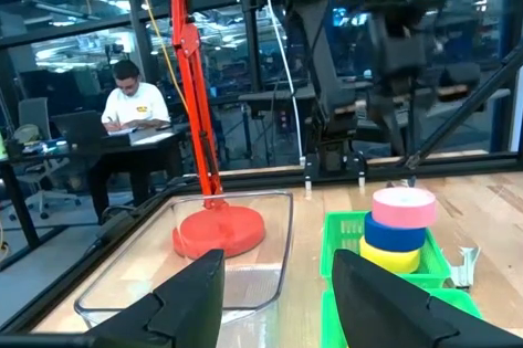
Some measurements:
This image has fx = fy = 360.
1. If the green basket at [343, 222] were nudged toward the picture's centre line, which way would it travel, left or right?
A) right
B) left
B) left
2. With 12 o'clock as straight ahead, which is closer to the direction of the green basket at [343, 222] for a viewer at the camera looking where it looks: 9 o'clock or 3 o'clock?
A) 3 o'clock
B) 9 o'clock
A) 3 o'clock
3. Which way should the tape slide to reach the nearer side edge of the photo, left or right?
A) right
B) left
A) right
